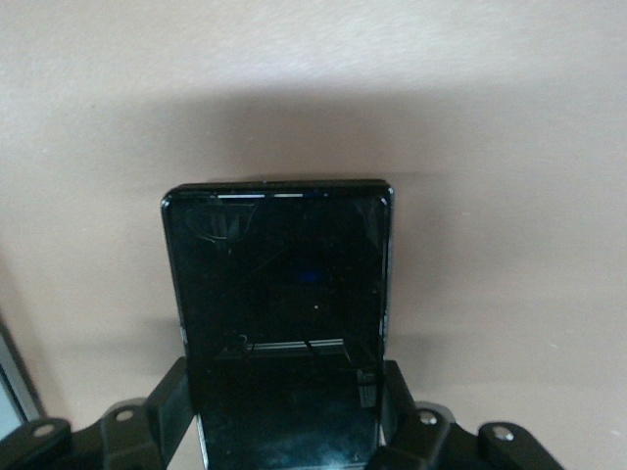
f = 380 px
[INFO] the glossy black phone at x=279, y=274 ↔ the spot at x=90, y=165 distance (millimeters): 81
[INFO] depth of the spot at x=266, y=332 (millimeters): 130
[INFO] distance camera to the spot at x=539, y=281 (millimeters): 141
